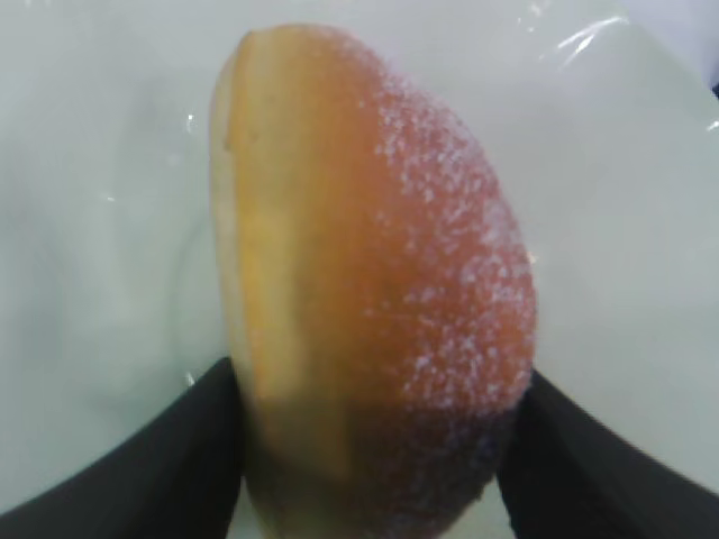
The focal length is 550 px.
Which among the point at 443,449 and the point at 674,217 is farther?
the point at 674,217

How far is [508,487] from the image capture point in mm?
109

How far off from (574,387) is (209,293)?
0.378 ft

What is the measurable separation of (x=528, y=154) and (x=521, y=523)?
0.400 feet

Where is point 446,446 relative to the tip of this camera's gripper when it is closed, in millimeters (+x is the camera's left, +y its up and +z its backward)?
(-12, -1, 27)

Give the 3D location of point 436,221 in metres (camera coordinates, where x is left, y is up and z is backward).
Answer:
(-0.012, 0.005, -0.088)

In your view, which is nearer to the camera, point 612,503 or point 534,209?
point 612,503

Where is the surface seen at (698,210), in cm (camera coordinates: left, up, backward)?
(-12.4, 1.5, -20.5)

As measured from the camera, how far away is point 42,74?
0.451 ft

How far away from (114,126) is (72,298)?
0.049 meters

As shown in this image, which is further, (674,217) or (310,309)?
(674,217)

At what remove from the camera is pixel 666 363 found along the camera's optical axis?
0.184 m

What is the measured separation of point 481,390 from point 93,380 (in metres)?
0.104

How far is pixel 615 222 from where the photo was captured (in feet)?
0.621

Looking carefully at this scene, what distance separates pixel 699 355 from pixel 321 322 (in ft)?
0.525

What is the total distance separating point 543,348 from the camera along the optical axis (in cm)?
17.2

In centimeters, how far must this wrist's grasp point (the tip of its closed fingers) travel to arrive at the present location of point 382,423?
3.1

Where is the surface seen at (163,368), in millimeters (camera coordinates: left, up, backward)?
(53, -32, -151)

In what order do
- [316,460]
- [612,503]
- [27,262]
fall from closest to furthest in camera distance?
1. [612,503]
2. [316,460]
3. [27,262]

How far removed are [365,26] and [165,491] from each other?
0.149 metres

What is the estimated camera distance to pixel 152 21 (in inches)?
6.04

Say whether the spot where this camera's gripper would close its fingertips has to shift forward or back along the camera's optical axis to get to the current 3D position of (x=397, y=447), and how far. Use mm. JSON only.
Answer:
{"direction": "back", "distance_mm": 29}

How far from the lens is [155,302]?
0.514 feet

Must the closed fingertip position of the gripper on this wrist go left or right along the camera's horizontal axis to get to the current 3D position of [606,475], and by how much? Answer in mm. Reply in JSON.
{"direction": "right", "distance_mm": 31}

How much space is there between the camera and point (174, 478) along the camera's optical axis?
0.253ft

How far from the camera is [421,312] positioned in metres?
0.088

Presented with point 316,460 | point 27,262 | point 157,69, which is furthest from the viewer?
point 157,69
